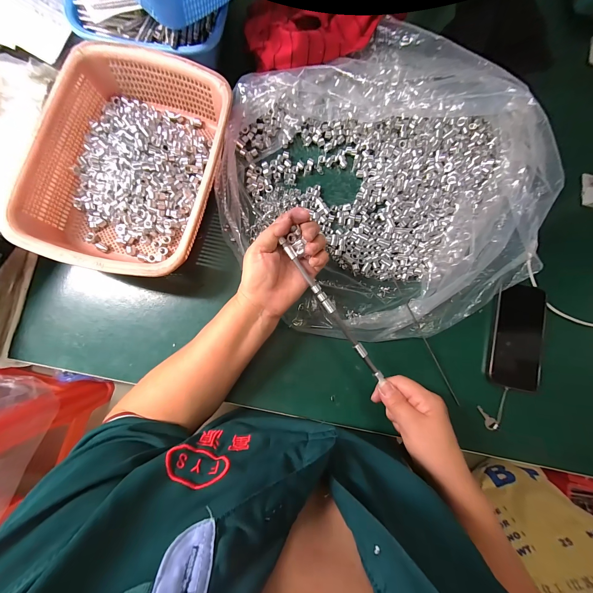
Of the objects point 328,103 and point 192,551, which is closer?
point 192,551

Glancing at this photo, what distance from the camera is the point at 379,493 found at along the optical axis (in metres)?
0.210

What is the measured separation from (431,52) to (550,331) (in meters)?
0.502

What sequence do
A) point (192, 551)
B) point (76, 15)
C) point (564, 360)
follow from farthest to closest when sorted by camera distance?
point (564, 360) → point (76, 15) → point (192, 551)

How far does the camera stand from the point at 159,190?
1.179 feet

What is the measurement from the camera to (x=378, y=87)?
41.3 cm

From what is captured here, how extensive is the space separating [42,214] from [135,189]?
11.6 cm

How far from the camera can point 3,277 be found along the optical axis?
337 mm

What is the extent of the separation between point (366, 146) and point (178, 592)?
1.678 ft

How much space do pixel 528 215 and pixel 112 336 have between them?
1.952ft

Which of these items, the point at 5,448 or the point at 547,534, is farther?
the point at 547,534

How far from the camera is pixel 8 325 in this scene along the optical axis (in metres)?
0.348

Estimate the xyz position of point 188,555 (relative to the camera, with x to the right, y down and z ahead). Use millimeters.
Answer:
(-53, 127, 129)

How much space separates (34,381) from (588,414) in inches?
52.31

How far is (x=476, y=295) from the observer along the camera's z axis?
387mm

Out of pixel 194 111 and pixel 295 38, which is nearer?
pixel 295 38

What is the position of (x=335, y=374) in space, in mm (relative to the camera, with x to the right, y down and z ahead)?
(58, 114, 387)

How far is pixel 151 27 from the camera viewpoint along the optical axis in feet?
1.166

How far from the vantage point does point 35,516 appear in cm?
16.1

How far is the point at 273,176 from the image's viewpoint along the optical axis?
41.0 cm

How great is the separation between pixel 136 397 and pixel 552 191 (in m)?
0.581

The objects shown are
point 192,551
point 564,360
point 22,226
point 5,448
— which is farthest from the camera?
point 5,448

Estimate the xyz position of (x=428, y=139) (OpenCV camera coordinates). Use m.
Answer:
(0.208, -0.248, 0.414)
